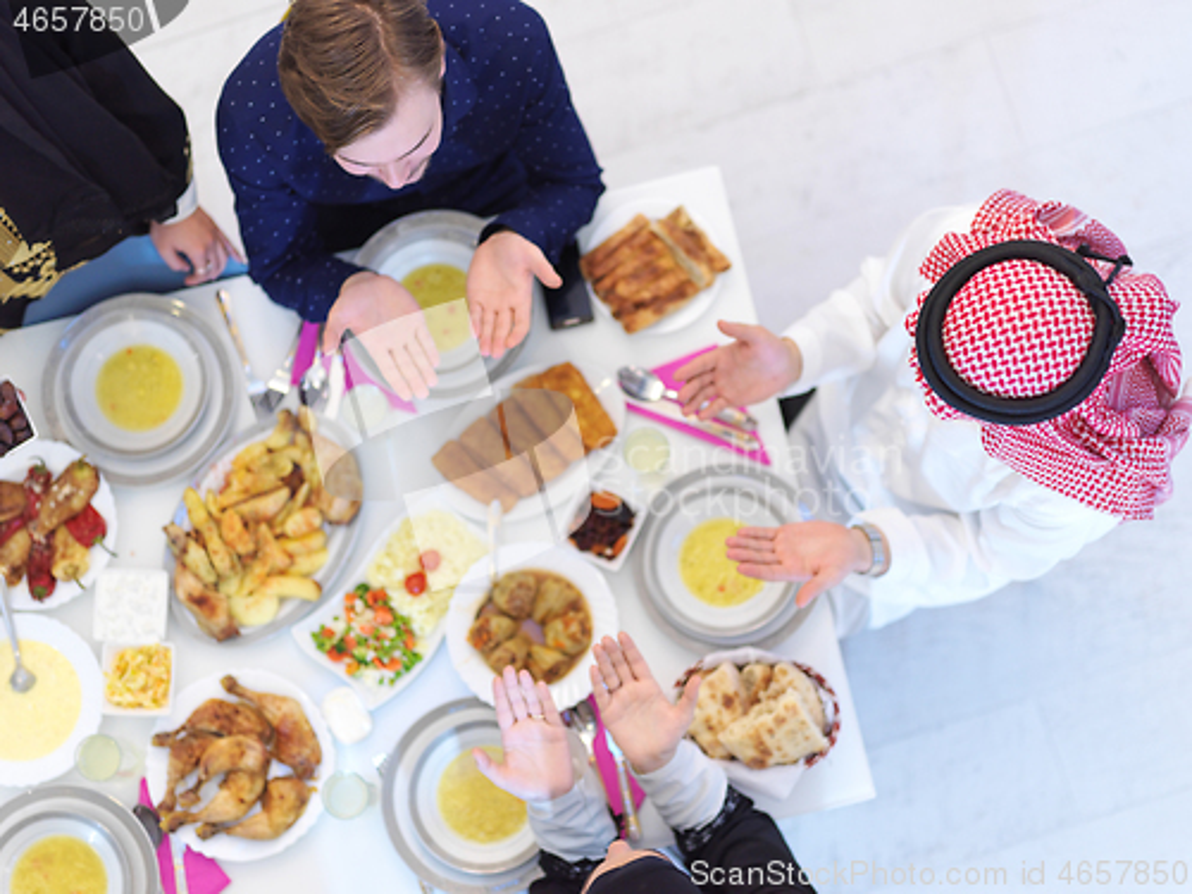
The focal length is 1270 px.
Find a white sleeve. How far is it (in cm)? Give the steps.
Pixel: (978, 547)
Edges: (854, 578), (1116, 518)
Apparent size = √((1116 − 854)² + (578 − 518)²) = 269 px
Real size ≈ 37.8 cm
Distance = focal length × real size ÷ apparent size = 1270 × 37.8 ÷ 269 = 178.5 cm
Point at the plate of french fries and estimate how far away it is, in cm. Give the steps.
Pixel: (265, 530)
Edges: (199, 635), (334, 423)
Apparent size = √((334 − 199)² + (635 − 423)²) = 251 px
Real size ≈ 36.3 cm
Distance = focal length × real size ÷ apparent size = 1270 × 36.3 ÷ 251 = 183.7 cm
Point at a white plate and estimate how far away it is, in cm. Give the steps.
Pixel: (332, 539)
Edges: (234, 644), (320, 418)
Apparent size = √((320 − 234)² + (644 − 418)²) = 242 px
Real size ≈ 35.1 cm
Distance = focal length × real size ÷ apparent size = 1270 × 35.1 ÷ 242 = 184.2 cm
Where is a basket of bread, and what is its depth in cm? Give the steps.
Pixel: (764, 718)
Edges: (697, 663), (818, 761)
Apparent size = √((818 − 697)² + (761 − 663)²) = 156 px
Real size ≈ 21.4 cm
Distance = focal length × real size ÷ apparent size = 1270 × 21.4 ÷ 156 = 174.2 cm
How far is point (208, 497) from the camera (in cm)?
184.1
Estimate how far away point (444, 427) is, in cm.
153.8
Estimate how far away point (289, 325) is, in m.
1.930
